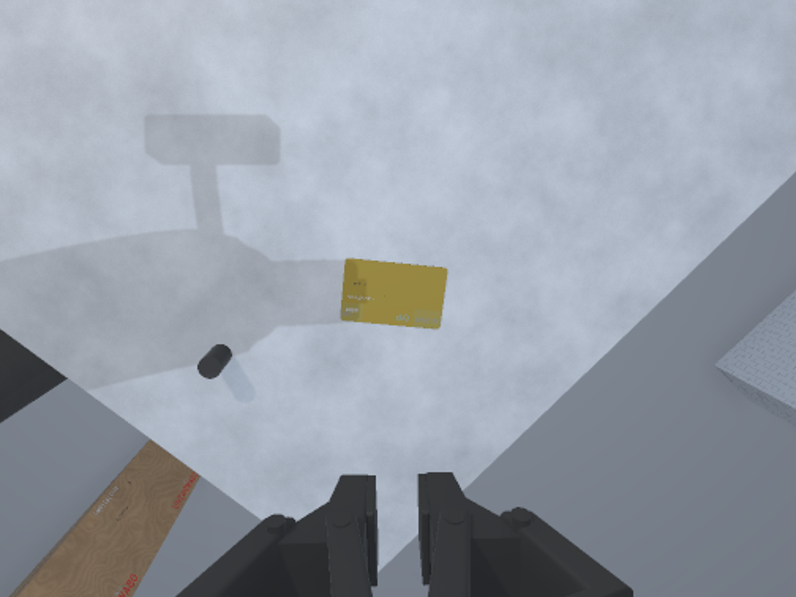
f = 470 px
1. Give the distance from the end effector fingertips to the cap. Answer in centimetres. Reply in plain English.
Something like 27.6 cm.
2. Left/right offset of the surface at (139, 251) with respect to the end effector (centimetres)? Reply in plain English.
From here, 20.3 cm left.
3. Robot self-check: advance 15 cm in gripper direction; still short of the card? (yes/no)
yes
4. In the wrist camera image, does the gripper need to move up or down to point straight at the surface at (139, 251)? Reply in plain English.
Shift up, then it points at the surface at (139, 251).
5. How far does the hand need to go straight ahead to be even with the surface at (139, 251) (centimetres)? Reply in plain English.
Around 26.0 cm forward.
